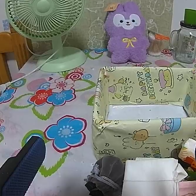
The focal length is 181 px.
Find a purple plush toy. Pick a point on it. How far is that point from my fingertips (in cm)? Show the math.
Where the fingertips would meet: pixel (118, 133), depth ≈ 13.1 cm
Purple plush toy: pixel (125, 33), depth ≈ 55.7 cm
Ahead = object depth − fingertip depth = 55.7 − 13.1 = 42.6 cm
Right of the fingertips ≈ 2.1 cm
Down from the fingertips ≈ -20.1 cm
Distance = √(ahead² + right² + down²) = √(42.6² + 2.1² + (-20.1)²) = 47.2 cm
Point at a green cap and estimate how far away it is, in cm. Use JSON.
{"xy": [191, 16], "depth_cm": 52.5}
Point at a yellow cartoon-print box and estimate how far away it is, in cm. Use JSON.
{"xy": [155, 133], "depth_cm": 22.6}
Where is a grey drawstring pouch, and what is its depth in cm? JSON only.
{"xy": [105, 174], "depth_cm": 21.8}
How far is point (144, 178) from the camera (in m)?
0.203
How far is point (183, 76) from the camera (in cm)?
35.6
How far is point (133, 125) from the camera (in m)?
0.218
